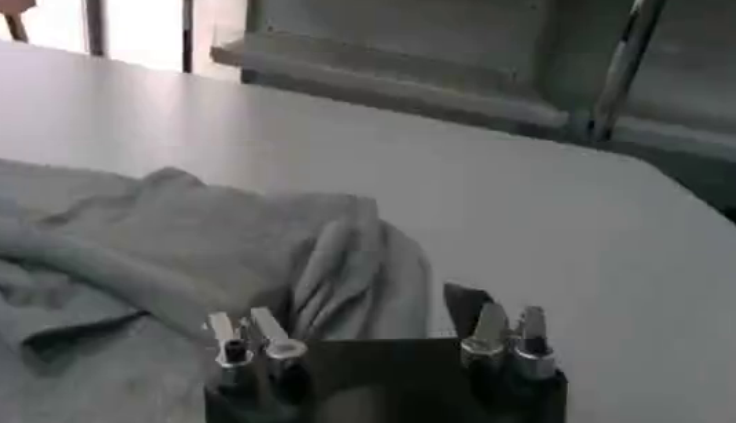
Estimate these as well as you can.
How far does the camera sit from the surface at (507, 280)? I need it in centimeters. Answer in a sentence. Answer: From the lens, the surface at (507, 280) is about 29.1 cm away.
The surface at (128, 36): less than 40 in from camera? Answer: No.
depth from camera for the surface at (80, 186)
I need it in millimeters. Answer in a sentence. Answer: Relative to the camera, the surface at (80, 186) sits at a depth of 298 mm.
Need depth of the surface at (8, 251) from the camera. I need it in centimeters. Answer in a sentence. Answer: In this image, the depth of the surface at (8, 251) is roughly 22.7 cm.
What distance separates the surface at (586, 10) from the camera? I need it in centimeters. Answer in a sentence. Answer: The z-distance from the camera to the surface at (586, 10) is 121.0 cm.
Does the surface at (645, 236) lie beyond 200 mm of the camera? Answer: Yes.
